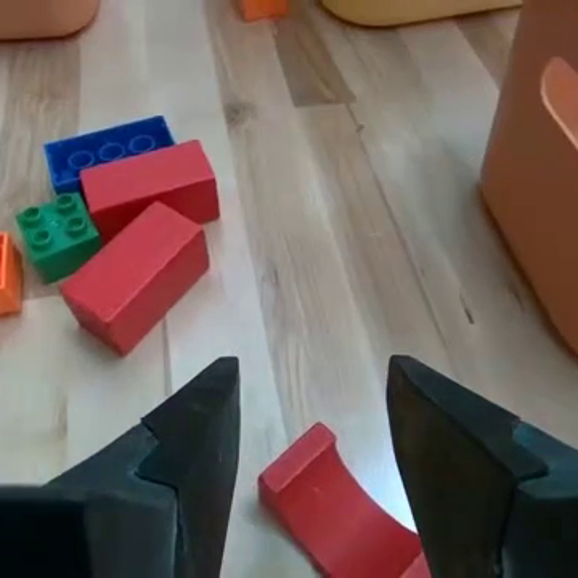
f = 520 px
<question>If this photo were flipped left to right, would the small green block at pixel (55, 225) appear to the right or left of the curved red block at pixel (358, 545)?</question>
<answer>right</answer>
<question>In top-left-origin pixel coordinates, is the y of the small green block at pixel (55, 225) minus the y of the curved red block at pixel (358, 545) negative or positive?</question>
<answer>negative</answer>
